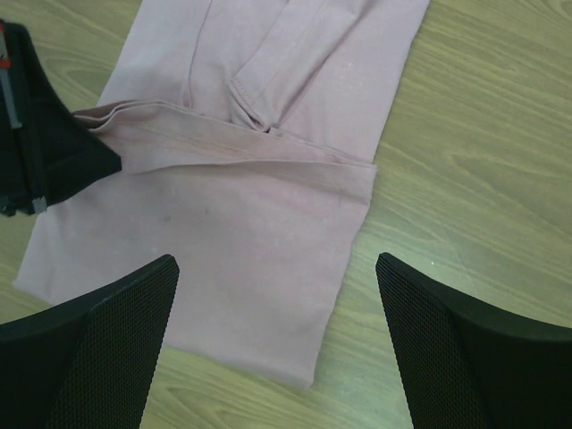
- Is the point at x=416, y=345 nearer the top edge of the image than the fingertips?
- No
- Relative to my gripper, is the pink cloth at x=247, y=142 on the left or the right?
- Left
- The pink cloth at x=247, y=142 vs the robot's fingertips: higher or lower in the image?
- Higher
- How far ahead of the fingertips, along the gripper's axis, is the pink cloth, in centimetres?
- 16.1 cm
